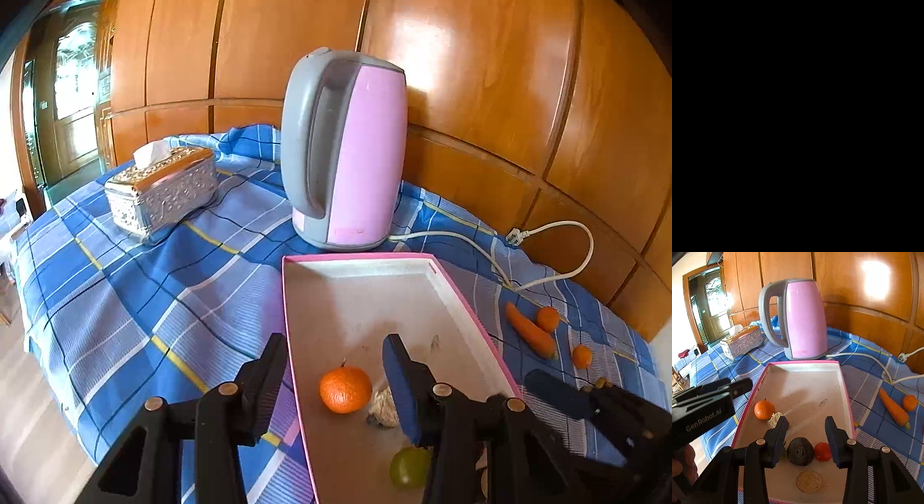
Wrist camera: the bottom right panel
Q: does the camera sit more than 0.5 meters from the blue checked cloth seen at (x=876, y=388)
Return JSON.
A: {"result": false}
Q: does the camera sit more than 0.2 meters from the small red fruit seen at (x=822, y=451)
Return JSON.
A: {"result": false}
Q: does the camera sit more than 0.1 meters from the dark round fruit seen at (x=800, y=453)
Return JSON.
A: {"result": true}
Q: does the camera sit more than 0.4 meters from the surface at (x=785, y=307)
Return JSON.
A: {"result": false}
